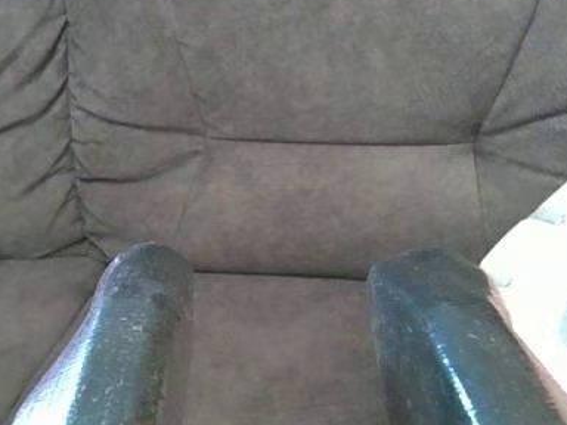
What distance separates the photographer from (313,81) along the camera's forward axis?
19.76 inches

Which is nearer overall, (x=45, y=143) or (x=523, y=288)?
(x=523, y=288)

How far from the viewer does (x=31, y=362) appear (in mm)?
497

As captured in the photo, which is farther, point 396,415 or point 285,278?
point 285,278

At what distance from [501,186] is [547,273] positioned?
0.202m

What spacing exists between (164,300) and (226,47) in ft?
1.521

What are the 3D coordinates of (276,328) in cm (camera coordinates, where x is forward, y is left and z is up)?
(49.7, 0.6, -9.6)

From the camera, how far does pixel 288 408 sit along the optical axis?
426mm

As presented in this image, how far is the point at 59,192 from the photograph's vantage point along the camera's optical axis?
0.601 m

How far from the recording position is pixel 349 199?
1.719 ft

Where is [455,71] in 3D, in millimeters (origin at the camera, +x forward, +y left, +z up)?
(482, -133, 110)

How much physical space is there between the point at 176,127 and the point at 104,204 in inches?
4.72

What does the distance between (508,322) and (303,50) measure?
44.9 cm

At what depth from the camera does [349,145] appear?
1.687 feet

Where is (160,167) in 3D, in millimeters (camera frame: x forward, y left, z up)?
(564, 117, 43)

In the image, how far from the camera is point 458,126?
500mm

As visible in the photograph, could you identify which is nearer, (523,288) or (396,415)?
(396,415)

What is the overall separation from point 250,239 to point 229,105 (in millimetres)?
123

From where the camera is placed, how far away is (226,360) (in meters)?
0.468

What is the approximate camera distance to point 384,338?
0.298 ft

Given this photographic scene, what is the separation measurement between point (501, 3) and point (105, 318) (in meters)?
0.466

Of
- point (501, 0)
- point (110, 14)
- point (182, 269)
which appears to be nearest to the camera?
point (182, 269)

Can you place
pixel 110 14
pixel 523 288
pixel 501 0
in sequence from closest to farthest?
1. pixel 523 288
2. pixel 501 0
3. pixel 110 14
